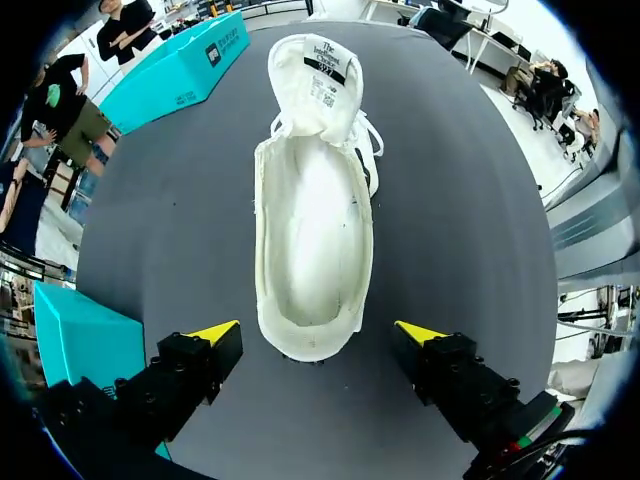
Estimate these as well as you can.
true distance the spot at <184, 131> to the spot at <161, 310>:
30.5 centimetres
viewer distance to the spot at <397, 107>:
27.1 centimetres
the spot at <184, 131> vs the spot at <161, 310> farther:
The spot at <184, 131>
larger camera distance the spot at <384, 68> or the spot at <351, 341>:
The spot at <384, 68>
the spot at <351, 341> distance from the spot at <397, 107>:
34.0 centimetres
the spot at <237, 229> depth:
22.6 centimetres
